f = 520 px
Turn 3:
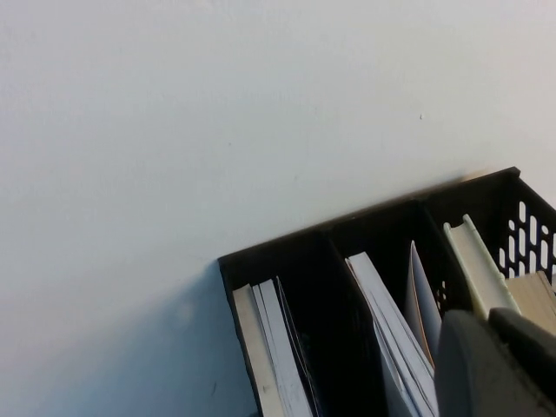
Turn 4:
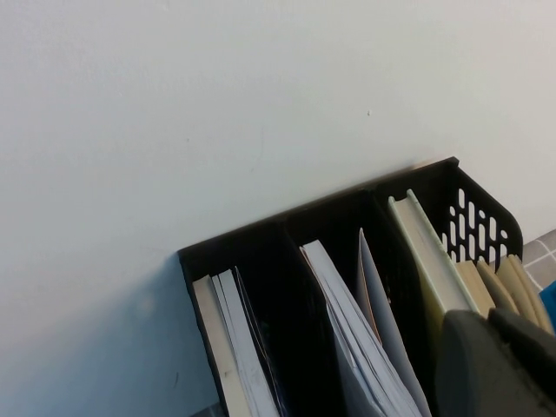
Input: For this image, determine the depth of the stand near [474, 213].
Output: 0.434 m.
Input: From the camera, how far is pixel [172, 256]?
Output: 0.387 m.
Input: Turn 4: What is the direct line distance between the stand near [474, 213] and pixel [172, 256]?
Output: 0.246 m.
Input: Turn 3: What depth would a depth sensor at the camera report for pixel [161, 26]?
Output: 0.252 m.
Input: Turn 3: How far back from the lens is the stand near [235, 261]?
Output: 0.371 m.
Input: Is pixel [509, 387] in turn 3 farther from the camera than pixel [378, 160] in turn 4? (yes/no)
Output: No.
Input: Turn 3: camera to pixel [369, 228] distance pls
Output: 0.397 m.
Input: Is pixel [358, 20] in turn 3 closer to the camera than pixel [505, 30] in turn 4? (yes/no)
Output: Yes.
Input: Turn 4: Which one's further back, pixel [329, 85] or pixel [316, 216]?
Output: Pixel [316, 216].
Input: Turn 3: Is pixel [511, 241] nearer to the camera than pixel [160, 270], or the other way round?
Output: Pixel [160, 270].
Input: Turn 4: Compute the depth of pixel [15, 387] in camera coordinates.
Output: 0.401 m.
